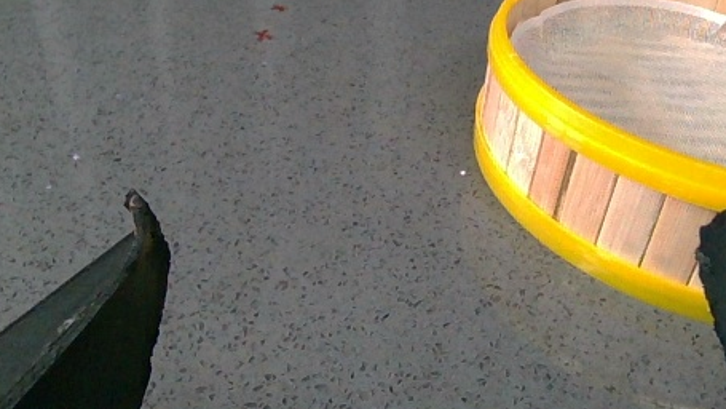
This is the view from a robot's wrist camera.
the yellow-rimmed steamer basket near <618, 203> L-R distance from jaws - 3.3 inches to the right.
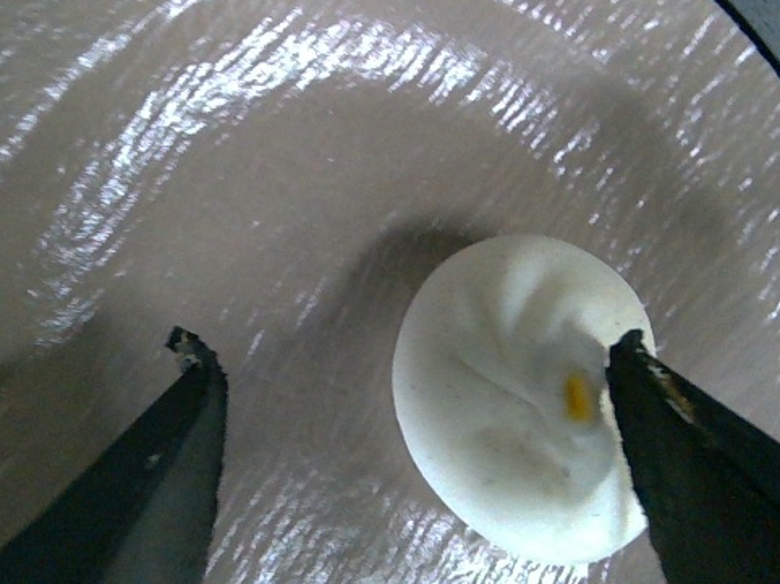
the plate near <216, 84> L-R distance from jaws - 1.3 inches to the left.
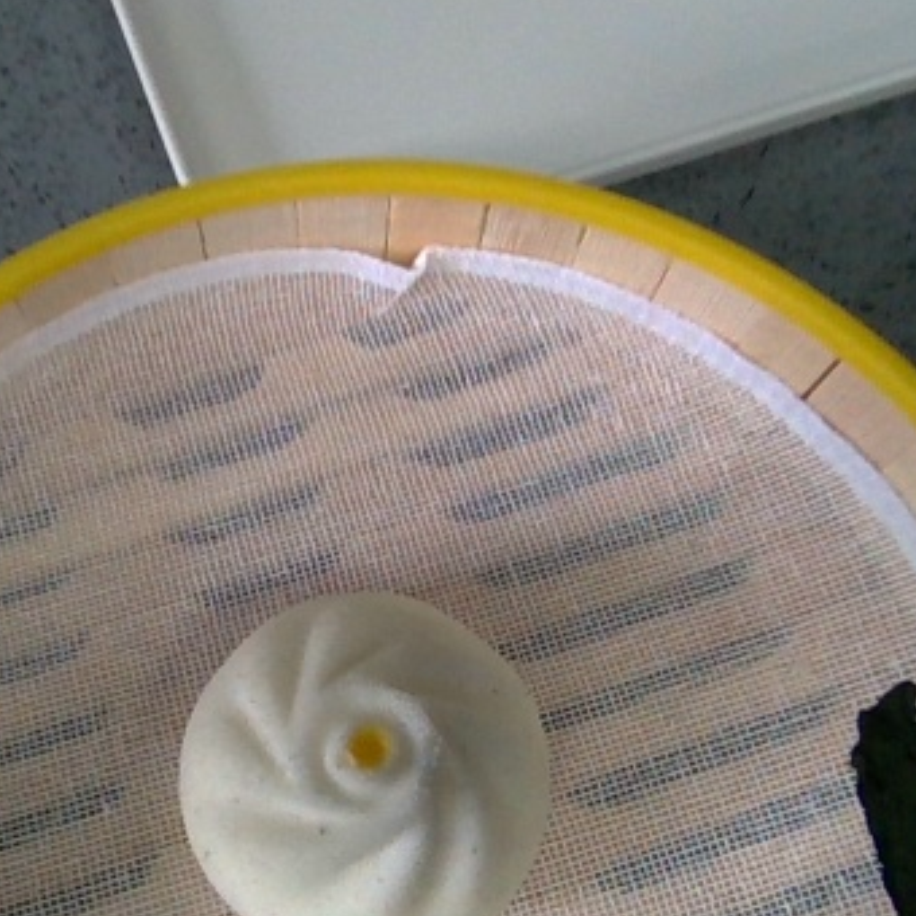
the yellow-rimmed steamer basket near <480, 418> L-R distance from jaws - 1.0 inches to the right.
